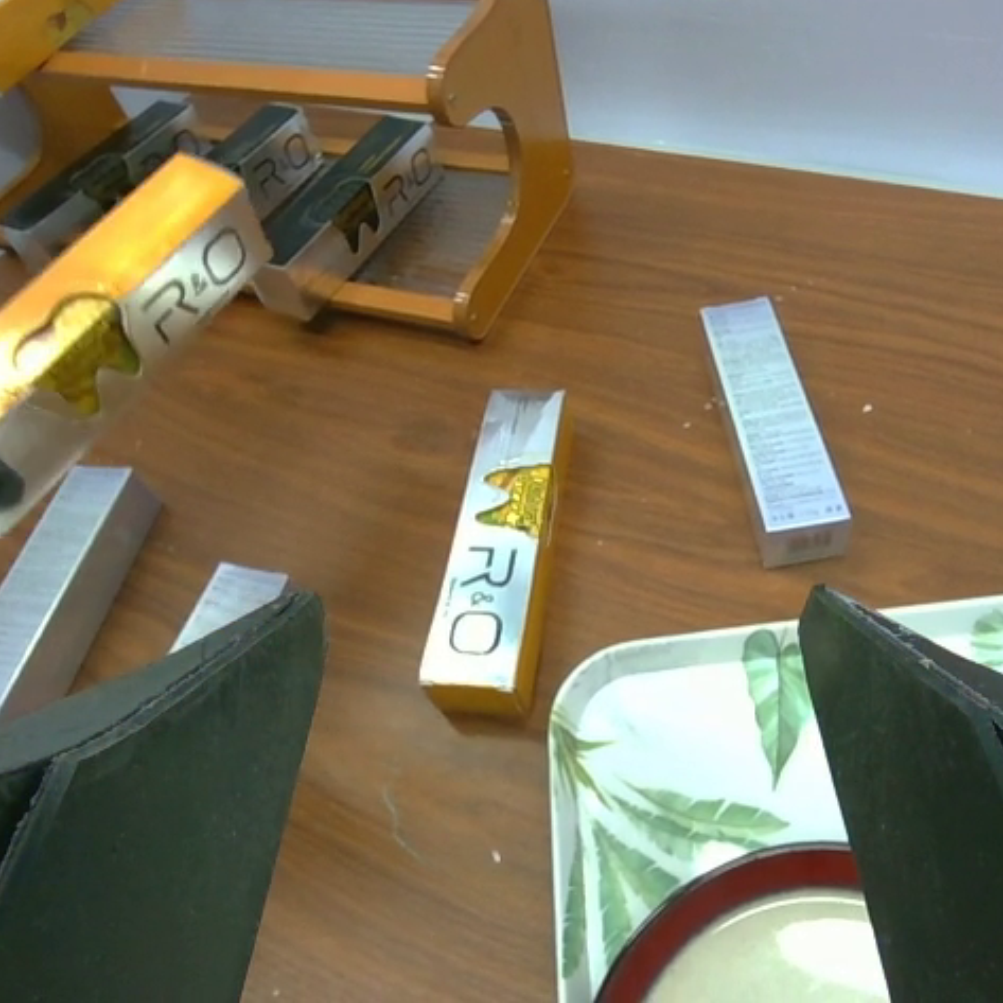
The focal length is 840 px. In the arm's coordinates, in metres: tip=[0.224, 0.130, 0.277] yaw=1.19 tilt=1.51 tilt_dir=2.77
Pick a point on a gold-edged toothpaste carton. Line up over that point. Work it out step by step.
Gold-edged toothpaste carton: pixel (478, 669)
Spot straight below the gripper: (658, 906)
Error right in the picture ≈ -0.077 m
Error up in the picture ≈ 0.100 m
Picture right, in the arm's axes = (cos(yaw), sin(yaw)) = (cos(1.19), sin(1.19)) = (0.372, 0.928)
Picture up, in the arm's axes = (-sin(yaw), cos(yaw)) = (-0.928, 0.372)
Move = error right × picture right + error up × picture up = -0.077 × (0.372, 0.928) + 0.100 × (-0.928, 0.372) = (-0.121, -0.034) m
Goal = tip + move = (0.224, 0.130) + (-0.121, -0.034) = (0.103, 0.096) m
Distance to move = √((-0.121)² + (-0.034)²) = 0.126 m
Already lined up (within 0.02 m)? 0.126 ≥ 0.02, so no
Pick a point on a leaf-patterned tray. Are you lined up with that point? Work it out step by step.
Leaf-patterned tray: pixel (685, 738)
Spot straight below the gripper: (658, 906)
Error right in the picture ≈ 0.018 m
Error up in the picture ≈ 0.074 m
Picture right, in the arm's axes = (cos(yaw), sin(yaw)) = (cos(1.19), sin(1.19)) = (0.372, 0.928)
Picture up, in the arm's axes = (-sin(yaw), cos(yaw)) = (-0.928, 0.372)
Move = error right × picture right + error up × picture up = 0.018 × (0.372, 0.928) + 0.074 × (-0.928, 0.372) = (-0.062, 0.044) m
Goal = tip + move = (0.224, 0.130) + (-0.062, 0.044) = (0.162, 0.174) m
Distance to move = √((-0.062)² + 0.044²) = 0.076 m
Lined up (within 0.02 m)? 0.076 ≥ 0.02, so no
